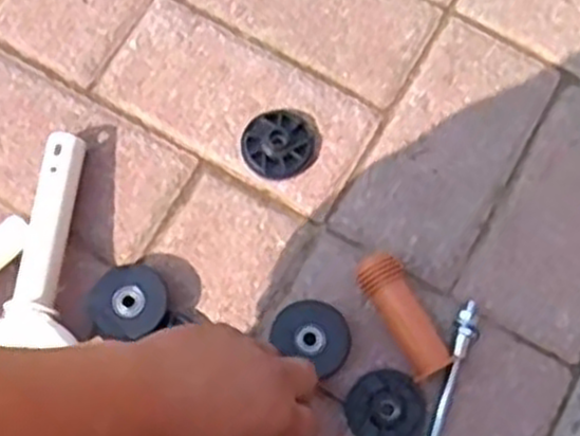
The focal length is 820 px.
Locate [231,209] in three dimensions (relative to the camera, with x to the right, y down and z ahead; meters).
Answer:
(-0.041, -0.006, 0.582)

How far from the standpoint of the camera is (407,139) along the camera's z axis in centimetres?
60.1

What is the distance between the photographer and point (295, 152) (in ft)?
1.913

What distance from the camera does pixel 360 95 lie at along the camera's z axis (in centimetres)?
60.7

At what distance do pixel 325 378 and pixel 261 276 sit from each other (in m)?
0.084

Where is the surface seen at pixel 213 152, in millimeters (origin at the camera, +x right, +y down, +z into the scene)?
(-54, -47, 589)

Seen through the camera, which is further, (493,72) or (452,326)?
(493,72)

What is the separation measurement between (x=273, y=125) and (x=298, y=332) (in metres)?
0.147

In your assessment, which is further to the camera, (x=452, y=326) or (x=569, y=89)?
(x=569, y=89)

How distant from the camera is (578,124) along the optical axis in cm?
61.3

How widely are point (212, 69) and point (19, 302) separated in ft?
0.709

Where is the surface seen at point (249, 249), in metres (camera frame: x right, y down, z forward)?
(-0.028, 0.022, 0.574)

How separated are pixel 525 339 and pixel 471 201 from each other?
102 mm

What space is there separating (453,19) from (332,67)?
102mm

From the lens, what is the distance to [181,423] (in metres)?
0.416

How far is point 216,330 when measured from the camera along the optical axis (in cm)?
48.2

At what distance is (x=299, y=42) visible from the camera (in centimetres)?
61.5

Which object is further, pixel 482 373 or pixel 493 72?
pixel 493 72

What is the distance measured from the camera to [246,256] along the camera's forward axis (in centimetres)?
57.2

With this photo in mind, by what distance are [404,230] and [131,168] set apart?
197 millimetres

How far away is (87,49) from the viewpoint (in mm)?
603
